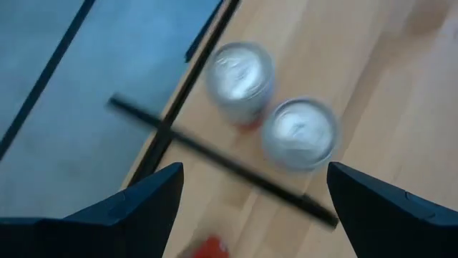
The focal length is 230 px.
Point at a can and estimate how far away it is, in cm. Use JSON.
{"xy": [239, 83], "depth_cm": 19.2}
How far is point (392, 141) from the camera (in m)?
0.325
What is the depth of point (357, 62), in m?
0.305
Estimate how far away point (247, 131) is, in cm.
30.9
